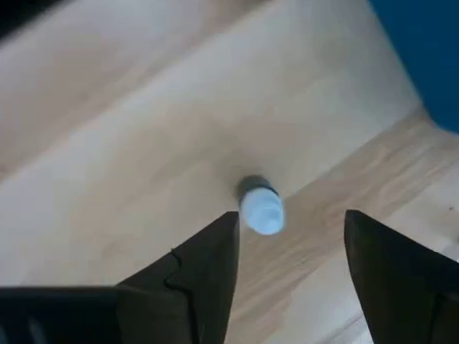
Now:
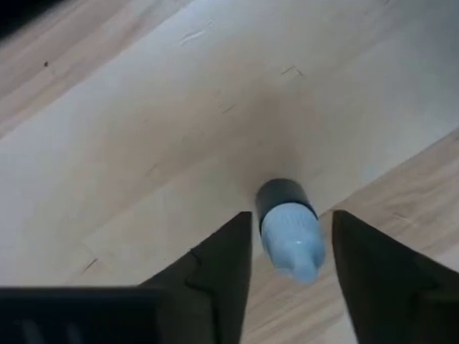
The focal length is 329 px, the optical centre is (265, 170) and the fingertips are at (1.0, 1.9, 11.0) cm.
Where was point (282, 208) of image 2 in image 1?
[256, 189]
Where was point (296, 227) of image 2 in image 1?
[264, 201]
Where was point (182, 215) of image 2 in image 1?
[181, 204]
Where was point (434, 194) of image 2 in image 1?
[361, 185]
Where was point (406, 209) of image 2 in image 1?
[344, 196]
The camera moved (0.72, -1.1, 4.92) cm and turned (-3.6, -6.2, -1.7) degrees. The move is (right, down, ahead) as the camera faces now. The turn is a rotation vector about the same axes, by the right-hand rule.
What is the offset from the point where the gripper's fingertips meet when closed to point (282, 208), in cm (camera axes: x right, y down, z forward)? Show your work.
Match in image 1: (256, 189)
Lens distortion: small
With the camera's turn undone = (256, 189) rotated by (3.6, 6.2, 1.7) degrees = (291, 169)
Parallax in y = 169 - 208 = -39 px
Pixels from centre = 169 - 170 = -1 px
Depth = (focal length * move down - pixels from centre * move ahead) / parallax = (329 * (-1.1) - (-1) * 4.92) / (-39) = (-361.9 - (-4.92)) / (-39) = -356.98 / (-39) = 9.2 cm
Right of the camera = (x - centre x) * depth / focal length = (282 - 265) * 9.2 / 329 = 0.5 cm
Down from the camera = (y - centre y) * depth / focal length = (208 - 170) * 9.2 / 329 = 1.1 cm
Offset = (right, down, depth) - fingertips = (0.5, 1.1, 9.2) - (1.0, 1.9, 11.0) = (-0.5, -0.8, -1.8) cm
Would the fingertips close on that exact spot? maybe
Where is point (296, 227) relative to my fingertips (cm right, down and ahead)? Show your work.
Match in image 1: (264, 201)
Lens distortion: small
With the camera's turn undone = (264, 201) rotated by (3.6, 6.2, 1.7) degrees = (299, 181)
Parallax in y = 181 - 227 = -46 px
Pixels from centre = 181 - 170 = 11 px
Depth = (focal length * move down - pixels from centre * move ahead) / parallax = (329 * (-1.1) - 11 * 4.92) / (-46) = (-361.9 - 54.12) / (-46) = -416.02 / (-46) = 9.0 cm
Right of the camera = (x - centre x) * depth / focal length = (296 - 265) * 9.0 / 329 = 0.8 cm
Down from the camera = (y - centre y) * depth / focal length = (227 - 170) * 9.0 / 329 = 1.6 cm
Offset = (right, down, depth) - fingertips = (0.8, 1.6, 9.0) - (1.0, 1.9, 11.0) = (-0.2, -0.3, -2.0) cm
Would the fingertips close on that exact spot? yes
